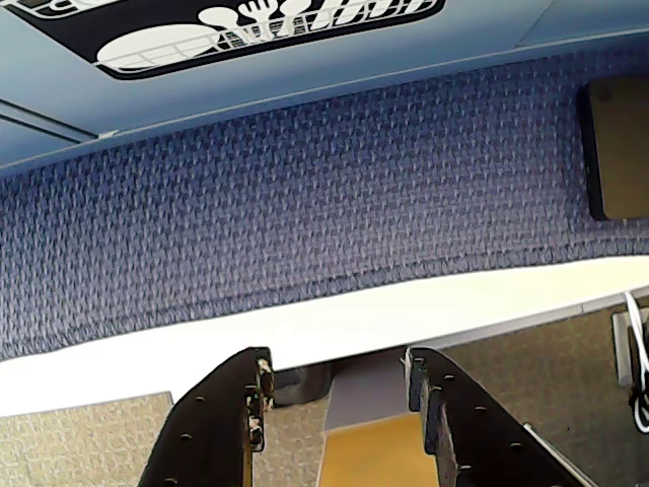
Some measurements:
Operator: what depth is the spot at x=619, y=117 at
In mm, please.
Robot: I'd say 319 millimetres.
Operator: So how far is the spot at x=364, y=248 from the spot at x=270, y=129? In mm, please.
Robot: roughly 80 millimetres
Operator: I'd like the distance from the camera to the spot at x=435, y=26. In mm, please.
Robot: About 270 millimetres.
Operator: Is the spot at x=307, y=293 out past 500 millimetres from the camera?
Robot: no
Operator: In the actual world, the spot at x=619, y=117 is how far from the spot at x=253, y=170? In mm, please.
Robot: Just about 188 millimetres.
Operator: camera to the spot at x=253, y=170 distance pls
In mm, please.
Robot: 350 millimetres, roughly.
